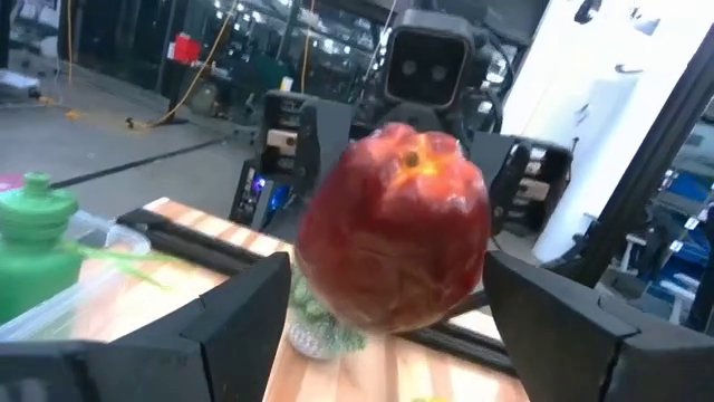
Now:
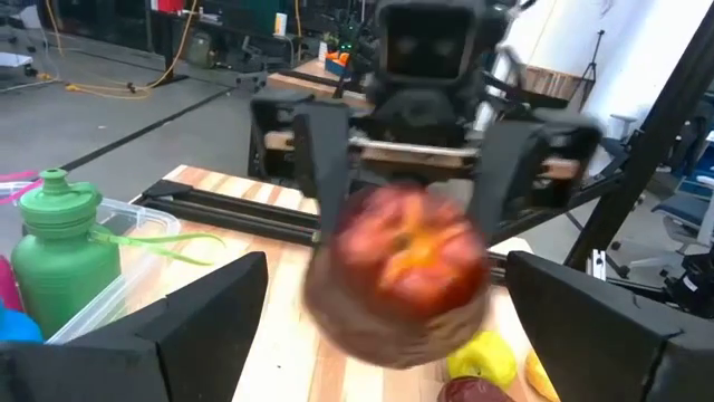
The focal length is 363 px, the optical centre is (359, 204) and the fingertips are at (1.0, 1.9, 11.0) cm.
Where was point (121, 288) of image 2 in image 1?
[70, 299]
